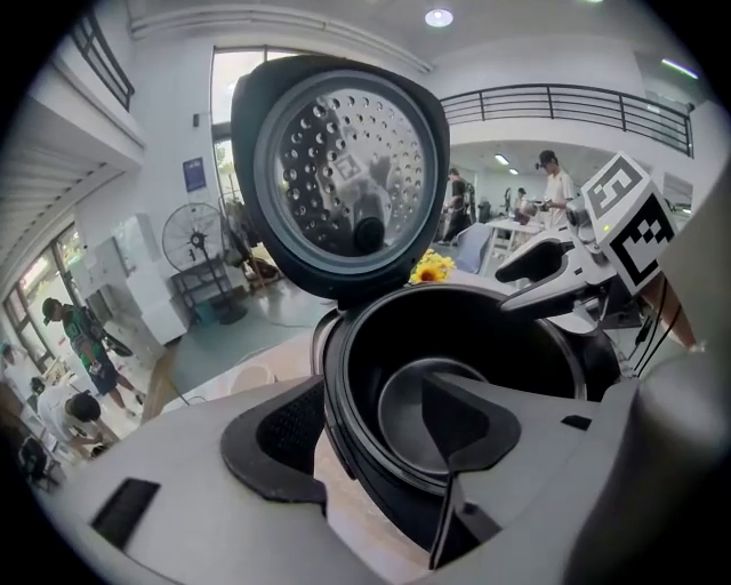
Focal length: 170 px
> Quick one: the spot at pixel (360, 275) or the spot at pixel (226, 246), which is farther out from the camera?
The farther one is the spot at pixel (226, 246).
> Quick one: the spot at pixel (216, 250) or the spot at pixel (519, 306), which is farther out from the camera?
The farther one is the spot at pixel (216, 250).
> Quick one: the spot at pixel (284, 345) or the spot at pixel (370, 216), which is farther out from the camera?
The farther one is the spot at pixel (284, 345).
